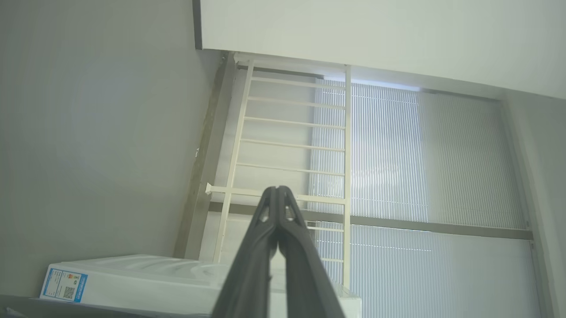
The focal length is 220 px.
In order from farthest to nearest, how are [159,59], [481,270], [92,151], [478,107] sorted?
[478,107] > [481,270] > [159,59] > [92,151]

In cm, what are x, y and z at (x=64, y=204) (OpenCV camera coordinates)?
(-56.2, 12.7, 53.6)

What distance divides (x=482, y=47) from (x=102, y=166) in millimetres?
1595

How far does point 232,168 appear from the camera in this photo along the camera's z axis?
4.546ft

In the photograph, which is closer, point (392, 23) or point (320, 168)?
point (392, 23)

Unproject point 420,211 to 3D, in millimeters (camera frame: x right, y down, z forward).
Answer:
(833, 344, 1310)

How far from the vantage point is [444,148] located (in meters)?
1.412

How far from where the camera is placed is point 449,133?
1.442 metres

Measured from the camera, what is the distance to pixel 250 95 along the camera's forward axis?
5.209 feet

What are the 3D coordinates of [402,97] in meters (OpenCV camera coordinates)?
(0.848, -0.411, 1.530)

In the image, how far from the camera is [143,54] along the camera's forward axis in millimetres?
795

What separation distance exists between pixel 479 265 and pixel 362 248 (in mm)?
680

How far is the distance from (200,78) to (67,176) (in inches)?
36.09

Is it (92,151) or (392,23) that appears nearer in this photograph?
(92,151)

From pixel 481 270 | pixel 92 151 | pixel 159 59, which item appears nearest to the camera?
pixel 92 151

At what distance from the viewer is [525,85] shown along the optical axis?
1034mm

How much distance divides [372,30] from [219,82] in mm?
978

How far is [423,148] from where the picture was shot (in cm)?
141.8

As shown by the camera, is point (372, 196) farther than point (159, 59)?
Yes

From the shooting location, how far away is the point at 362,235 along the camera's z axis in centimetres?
129.0

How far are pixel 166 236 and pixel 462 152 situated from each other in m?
1.827

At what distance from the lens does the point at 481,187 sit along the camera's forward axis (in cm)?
133.0

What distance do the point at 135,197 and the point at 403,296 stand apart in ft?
4.667
